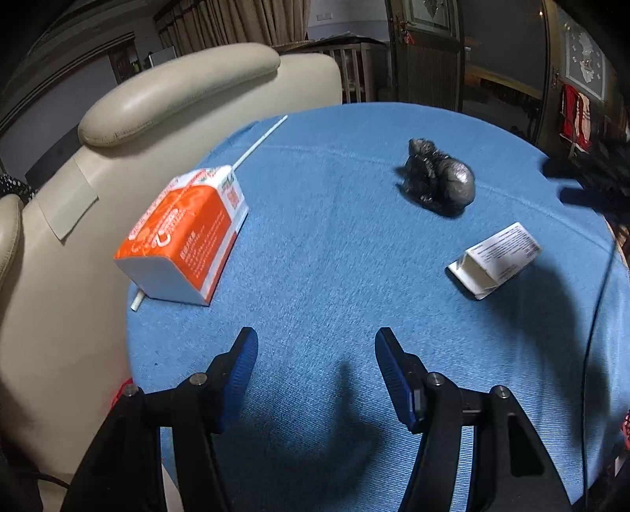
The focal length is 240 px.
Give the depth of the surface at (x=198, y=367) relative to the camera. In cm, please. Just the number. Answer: 17.7
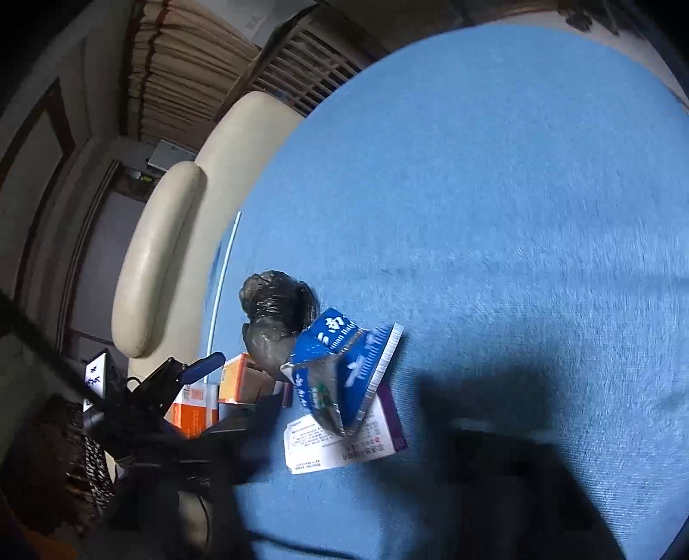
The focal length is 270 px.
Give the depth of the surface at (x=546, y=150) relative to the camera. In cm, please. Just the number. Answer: 10.7
